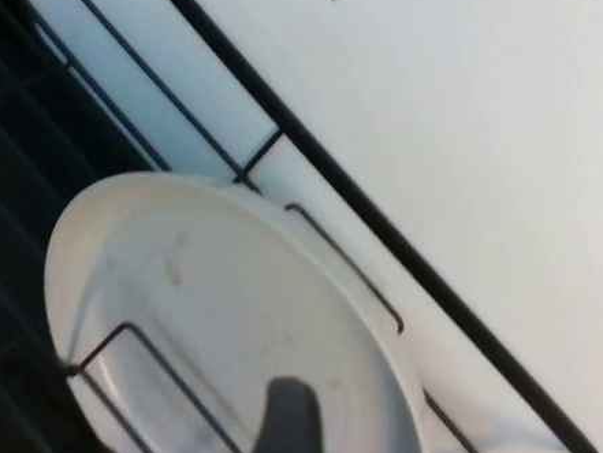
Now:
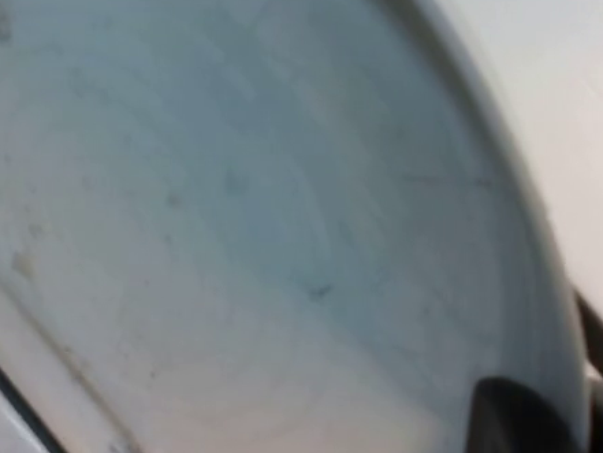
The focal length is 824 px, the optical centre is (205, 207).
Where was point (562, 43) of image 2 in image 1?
[479, 183]
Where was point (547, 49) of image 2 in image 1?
[471, 187]
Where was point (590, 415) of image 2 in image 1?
on the gripper
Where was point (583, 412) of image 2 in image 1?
on the gripper
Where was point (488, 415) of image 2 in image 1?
on the gripper
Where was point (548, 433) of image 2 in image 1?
on the gripper
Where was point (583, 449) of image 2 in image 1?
on the gripper
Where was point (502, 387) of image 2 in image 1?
on the gripper
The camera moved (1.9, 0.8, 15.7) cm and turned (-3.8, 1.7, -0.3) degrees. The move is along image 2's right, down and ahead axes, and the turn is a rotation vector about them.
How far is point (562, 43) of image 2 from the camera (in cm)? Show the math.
Same point in image 1: (479, 183)
Lens distortion: small
Without the rotation = (479, 183) rotated by (3.8, -1.7, 0.3) degrees = (453, 130)
Shift in x = 453 - 562 = -109 px
Pixels from centre = 453 - 205 = 248 px
Depth = (focal length × move right - pixels from centre × move ahead) / shift = (824 × 1.9 - 248 × 15.7) / (-109) = (1565.6 - 3893.6) / (-109) = -2328 / (-109) = 21.4 cm
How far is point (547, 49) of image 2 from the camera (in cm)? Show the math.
Same point in image 1: (471, 187)
Lens distortion: small
Without the rotation = (471, 187) rotated by (3.8, -1.7, 0.3) degrees = (445, 134)
Shift in x = 445 - 547 = -102 px
Pixels from centre = 445 - 205 = 240 px
Depth = (focal length × move right - pixels from centre × move ahead) / shift = (824 × 1.9 - 240 × 15.7) / (-102) = (1565.6 - 3768) / (-102) = -2202.4 / (-102) = 21.6 cm
